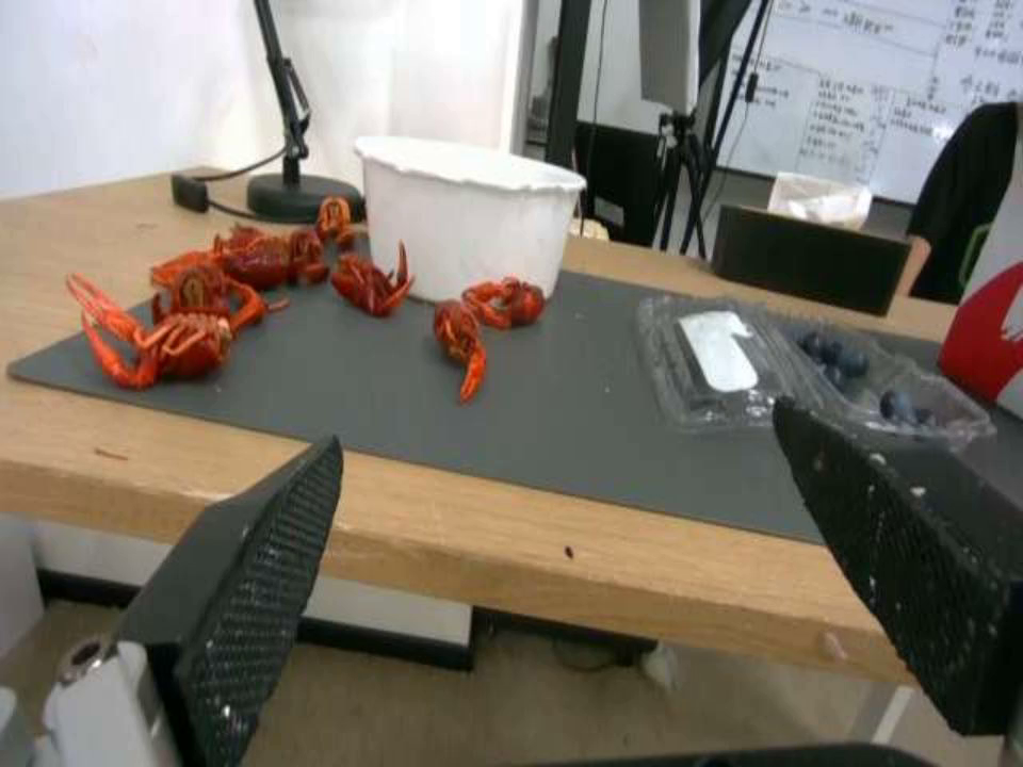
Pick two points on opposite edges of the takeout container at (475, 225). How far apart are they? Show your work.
True size ≈ 18.1 cm
Opposite edges: (366, 211), (565, 238)
Apparent size = √((565 − 366)² + (238 − 211)²) = 201 px
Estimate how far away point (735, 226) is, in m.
0.712
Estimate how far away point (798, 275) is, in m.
0.704
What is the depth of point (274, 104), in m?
0.803
